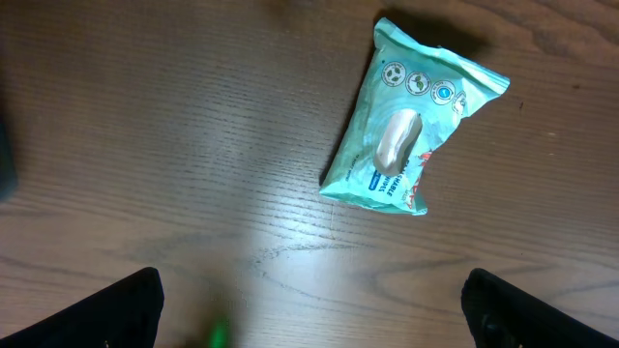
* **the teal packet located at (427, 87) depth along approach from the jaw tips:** 0.114 m.
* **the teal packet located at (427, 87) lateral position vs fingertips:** 0.067 m to the right.
